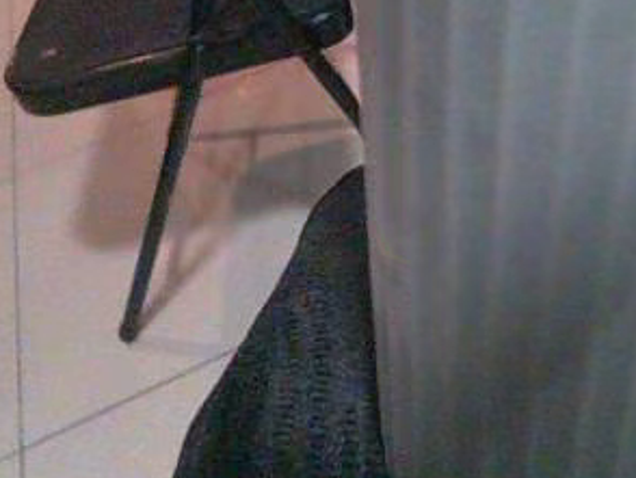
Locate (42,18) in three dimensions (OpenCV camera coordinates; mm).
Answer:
(-311, -250, 994)

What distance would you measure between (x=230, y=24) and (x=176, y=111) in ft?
0.391

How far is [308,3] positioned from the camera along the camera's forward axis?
33.30 inches

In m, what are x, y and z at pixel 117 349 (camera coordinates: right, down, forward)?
(-0.243, 0.133, 1.109)

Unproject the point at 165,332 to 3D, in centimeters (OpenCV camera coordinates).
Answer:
(-18.5, 11.2, 110.6)

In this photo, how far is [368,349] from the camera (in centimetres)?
6.2

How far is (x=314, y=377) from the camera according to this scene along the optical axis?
6.1 centimetres

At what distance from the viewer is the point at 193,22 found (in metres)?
0.831

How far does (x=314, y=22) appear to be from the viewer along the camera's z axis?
2.730 ft

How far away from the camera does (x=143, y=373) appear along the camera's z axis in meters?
1.070

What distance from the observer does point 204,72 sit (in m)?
0.862

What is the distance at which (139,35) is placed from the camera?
0.897 metres

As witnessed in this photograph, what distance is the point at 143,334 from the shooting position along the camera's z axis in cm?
111.5
